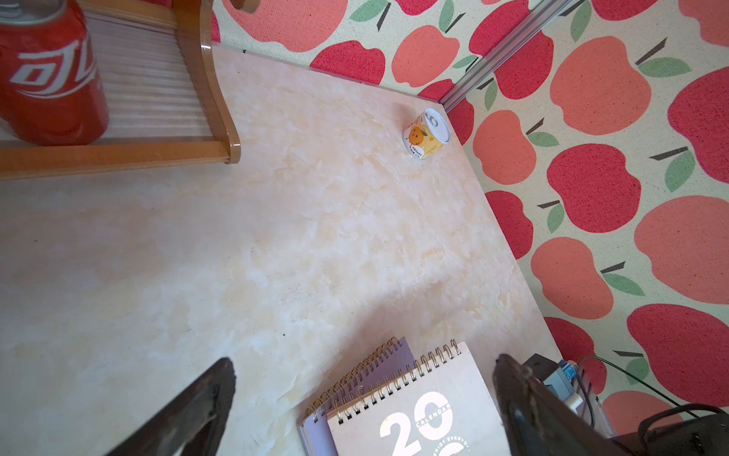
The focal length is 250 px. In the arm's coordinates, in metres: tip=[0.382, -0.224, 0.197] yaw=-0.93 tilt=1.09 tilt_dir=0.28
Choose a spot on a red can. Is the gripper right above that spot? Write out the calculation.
Red can: pixel (72, 117)
Where the gripper would land: (244, 372)
Gap right in the picture: about -0.163 m
Gap up in the picture: about 0.151 m
Picture right, in the arm's axes = (cos(yaw), sin(yaw)) = (cos(-0.93), sin(-0.93)) = (0.598, -0.802)
Picture up, in the arm's axes = (-sin(yaw), cos(yaw)) = (0.802, 0.598)
Move = gap right * picture right + gap up * picture up = -0.163 * (0.598, -0.802) + 0.151 * (0.802, 0.598) = (0.024, 0.221) m
New position = tip + move = (0.382, -0.224) + (0.024, 0.221) = (0.406, -0.003) m
Distance to move = sqrt(0.024^2 + 0.221^2) = 0.222 m
Lined up (within 0.02 m)? 0.222 >= 0.02, so no
